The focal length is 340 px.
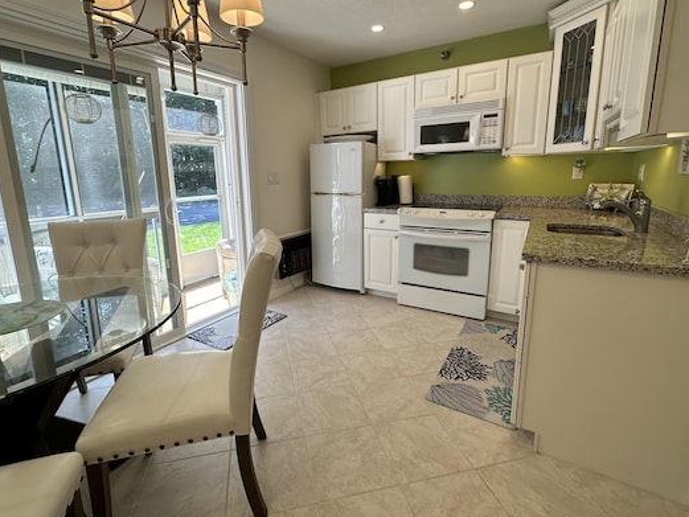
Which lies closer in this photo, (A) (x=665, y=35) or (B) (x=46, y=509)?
(B) (x=46, y=509)

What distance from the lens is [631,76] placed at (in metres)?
1.32

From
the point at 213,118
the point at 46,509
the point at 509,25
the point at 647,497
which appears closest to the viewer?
the point at 46,509

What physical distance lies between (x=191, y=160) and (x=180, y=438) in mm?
2793

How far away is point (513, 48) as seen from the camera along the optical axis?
2.88 meters

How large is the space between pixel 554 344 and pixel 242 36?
1.80 meters

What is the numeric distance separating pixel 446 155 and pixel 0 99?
3.32 m

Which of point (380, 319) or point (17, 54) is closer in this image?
point (17, 54)

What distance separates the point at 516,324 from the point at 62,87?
11.8 feet

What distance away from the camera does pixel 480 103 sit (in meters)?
2.83

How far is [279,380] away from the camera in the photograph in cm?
215

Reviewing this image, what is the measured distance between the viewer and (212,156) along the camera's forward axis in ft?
11.1

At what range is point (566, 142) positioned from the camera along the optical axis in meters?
2.59

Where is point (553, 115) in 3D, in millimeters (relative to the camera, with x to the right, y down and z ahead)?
(1619, -1121, 2613)

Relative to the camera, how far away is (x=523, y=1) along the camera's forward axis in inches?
93.3

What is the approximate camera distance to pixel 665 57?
1.06 metres

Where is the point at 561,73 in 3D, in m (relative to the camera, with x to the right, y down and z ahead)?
(1.63, -1.41, 2.52)

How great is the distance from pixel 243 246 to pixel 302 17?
200 cm

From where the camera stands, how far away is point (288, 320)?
2.98 m

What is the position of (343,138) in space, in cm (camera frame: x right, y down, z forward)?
(-2, -130, 352)

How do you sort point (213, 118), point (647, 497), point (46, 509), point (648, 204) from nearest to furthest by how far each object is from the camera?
point (46, 509)
point (647, 497)
point (648, 204)
point (213, 118)

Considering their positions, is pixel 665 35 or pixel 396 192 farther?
pixel 396 192

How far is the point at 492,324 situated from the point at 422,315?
568 millimetres
